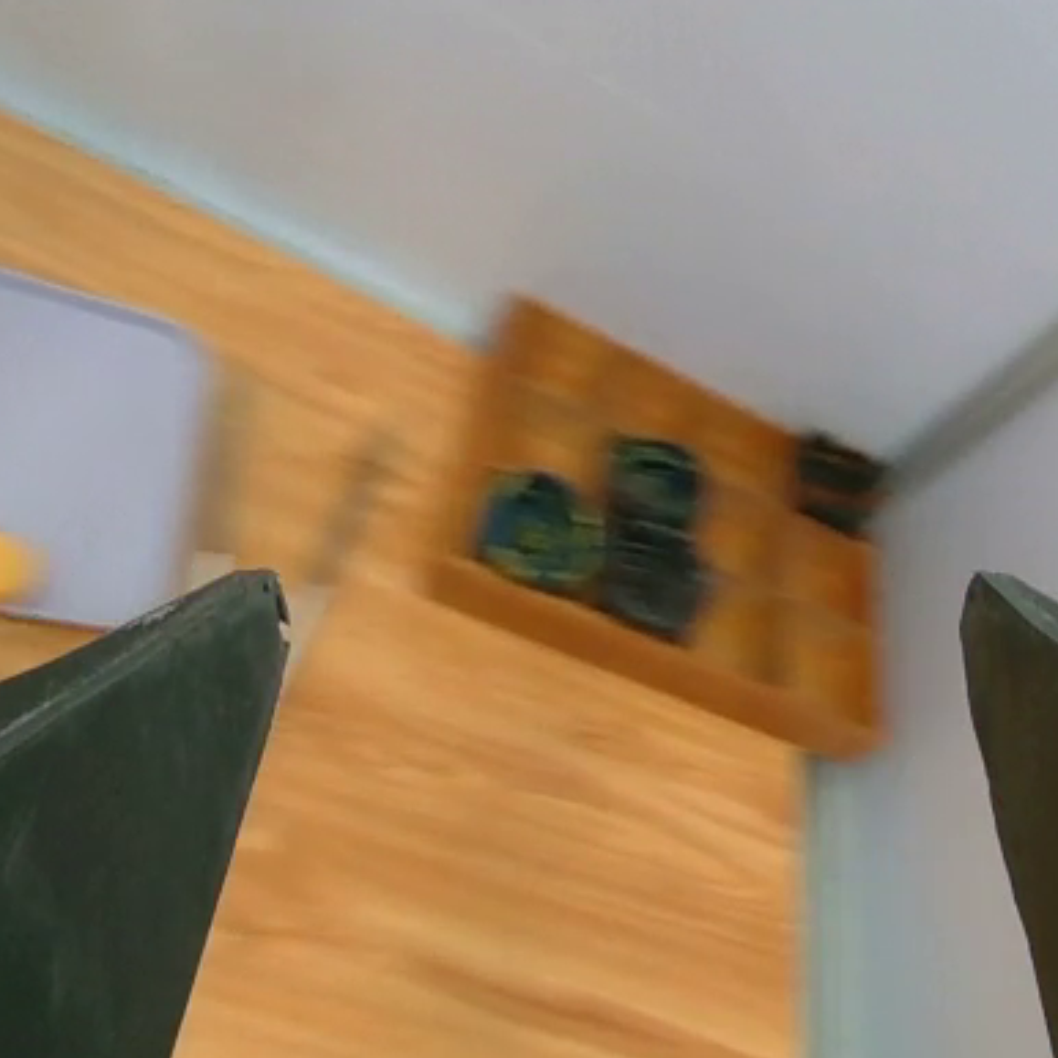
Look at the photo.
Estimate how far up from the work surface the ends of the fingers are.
about 0.506 m

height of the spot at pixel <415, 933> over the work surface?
about 0.000 m

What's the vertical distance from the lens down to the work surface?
about 0.614 m

